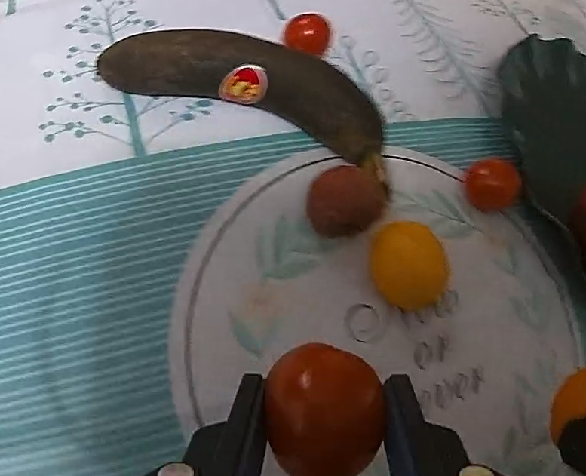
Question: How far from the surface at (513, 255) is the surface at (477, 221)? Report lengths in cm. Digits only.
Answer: 2.6

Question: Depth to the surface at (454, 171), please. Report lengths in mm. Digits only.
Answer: 239

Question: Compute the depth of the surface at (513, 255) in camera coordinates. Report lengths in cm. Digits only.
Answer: 22.4

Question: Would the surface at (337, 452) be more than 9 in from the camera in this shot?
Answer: no

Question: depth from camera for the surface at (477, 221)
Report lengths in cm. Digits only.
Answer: 22.7

